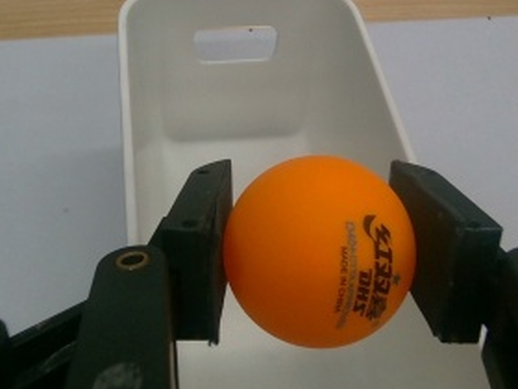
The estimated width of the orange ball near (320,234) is 4 centimetres.
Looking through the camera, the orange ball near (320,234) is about 8 centimetres away.
